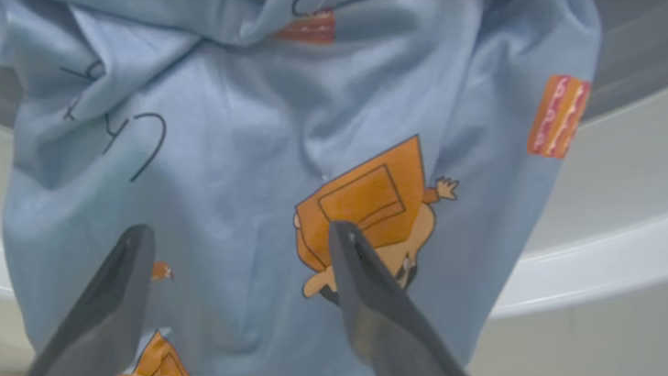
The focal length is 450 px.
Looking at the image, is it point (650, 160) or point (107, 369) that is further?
point (650, 160)

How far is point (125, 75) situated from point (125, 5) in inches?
0.58

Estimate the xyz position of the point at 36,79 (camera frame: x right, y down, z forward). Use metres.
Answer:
(-0.067, -0.024, 0.089)

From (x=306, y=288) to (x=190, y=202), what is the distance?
43 millimetres

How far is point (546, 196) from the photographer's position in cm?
12.6

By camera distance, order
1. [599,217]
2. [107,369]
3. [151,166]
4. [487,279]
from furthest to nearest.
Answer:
[599,217], [487,279], [151,166], [107,369]

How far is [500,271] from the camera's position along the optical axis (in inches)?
5.28

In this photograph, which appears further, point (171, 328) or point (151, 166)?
point (171, 328)

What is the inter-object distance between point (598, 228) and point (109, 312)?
178mm

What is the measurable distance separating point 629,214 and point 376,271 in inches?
5.39

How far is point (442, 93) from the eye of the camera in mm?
117

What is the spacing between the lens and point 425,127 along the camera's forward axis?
11.9 centimetres

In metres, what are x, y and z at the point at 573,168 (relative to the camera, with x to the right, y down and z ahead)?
(0.077, -0.007, 0.168)

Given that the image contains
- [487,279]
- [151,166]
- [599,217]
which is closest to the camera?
[151,166]

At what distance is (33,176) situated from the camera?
107 millimetres

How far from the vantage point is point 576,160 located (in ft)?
0.543

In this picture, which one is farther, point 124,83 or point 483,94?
point 483,94

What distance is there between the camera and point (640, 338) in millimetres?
244

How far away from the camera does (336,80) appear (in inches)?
4.56

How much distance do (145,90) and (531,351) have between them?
8.95 inches

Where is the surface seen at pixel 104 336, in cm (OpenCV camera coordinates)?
(-3.9, 2.6, 7.3)

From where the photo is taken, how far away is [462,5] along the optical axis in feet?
0.363

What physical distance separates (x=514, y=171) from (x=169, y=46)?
90 mm
